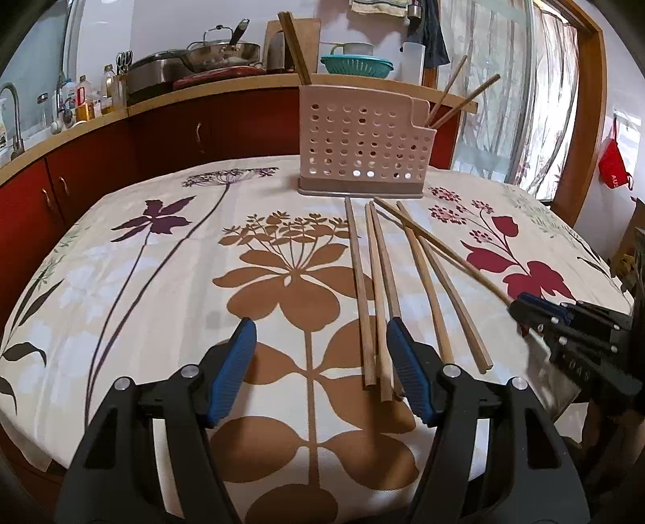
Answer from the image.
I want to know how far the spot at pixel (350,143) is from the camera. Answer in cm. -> About 28.2 cm.
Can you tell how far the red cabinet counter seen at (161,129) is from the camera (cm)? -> About 61.8 cm.
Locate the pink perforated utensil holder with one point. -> (363,149)
